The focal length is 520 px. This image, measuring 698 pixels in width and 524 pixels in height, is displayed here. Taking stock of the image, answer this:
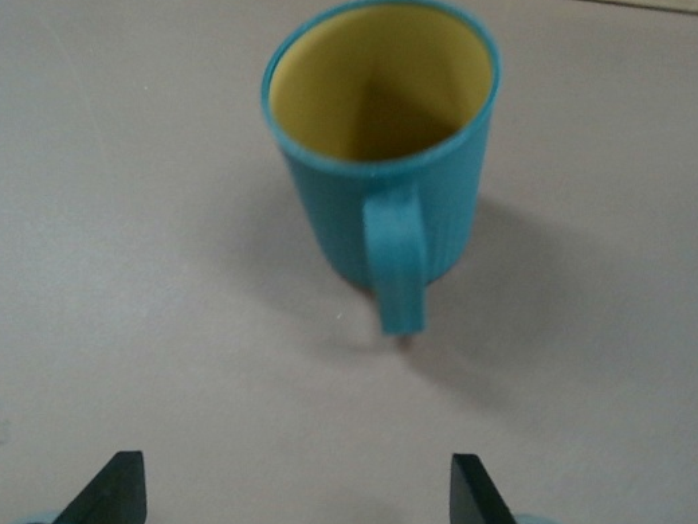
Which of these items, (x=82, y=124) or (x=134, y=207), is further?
(x=82, y=124)

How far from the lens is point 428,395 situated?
22.0 centimetres

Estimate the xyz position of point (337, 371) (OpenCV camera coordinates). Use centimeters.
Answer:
(-0.5, 4.9, 23.0)

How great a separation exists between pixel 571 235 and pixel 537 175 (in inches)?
1.48

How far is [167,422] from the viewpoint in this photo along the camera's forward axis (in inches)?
9.02

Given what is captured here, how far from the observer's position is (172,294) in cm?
26.1

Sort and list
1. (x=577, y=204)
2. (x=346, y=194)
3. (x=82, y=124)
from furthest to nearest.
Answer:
(x=82, y=124) → (x=577, y=204) → (x=346, y=194)

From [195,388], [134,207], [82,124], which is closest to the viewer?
[195,388]

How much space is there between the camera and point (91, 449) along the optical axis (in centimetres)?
22.8

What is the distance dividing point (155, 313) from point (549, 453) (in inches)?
7.52

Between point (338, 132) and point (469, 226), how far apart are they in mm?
72

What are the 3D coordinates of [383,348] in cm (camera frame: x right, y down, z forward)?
(1.5, 3.9, 23.3)

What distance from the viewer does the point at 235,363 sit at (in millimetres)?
239

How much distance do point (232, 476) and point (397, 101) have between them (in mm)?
176

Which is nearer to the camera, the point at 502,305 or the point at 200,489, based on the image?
the point at 200,489

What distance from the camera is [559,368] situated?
218 mm

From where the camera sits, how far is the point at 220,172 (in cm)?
29.7

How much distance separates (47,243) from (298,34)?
194mm

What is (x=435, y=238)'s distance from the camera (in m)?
0.209

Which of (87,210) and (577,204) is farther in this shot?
(87,210)

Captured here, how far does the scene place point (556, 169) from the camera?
10.52 inches

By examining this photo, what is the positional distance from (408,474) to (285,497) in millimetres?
51

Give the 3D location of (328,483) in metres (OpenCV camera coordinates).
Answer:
(-0.009, 0.090, 0.208)
